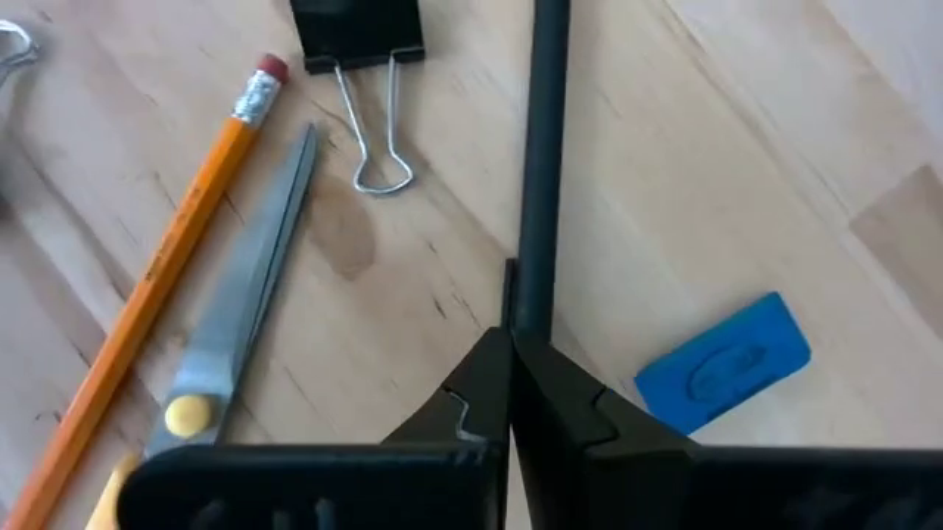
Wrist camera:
1. With pixel x growing to the right, is the gripper's x-coordinate larger or smaller than the blue block located at <725, 365>'s in the camera image? Return JSON.
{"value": "smaller"}
2. If the blue block located at <725, 365> were moved slightly leftward in the frame, would it get farther from the black clip in the image? Return JSON.
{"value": "no"}
3. Is 'go right' good advice for getting the gripper to the black clip, judging by the camera view? Return JSON.
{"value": "no"}
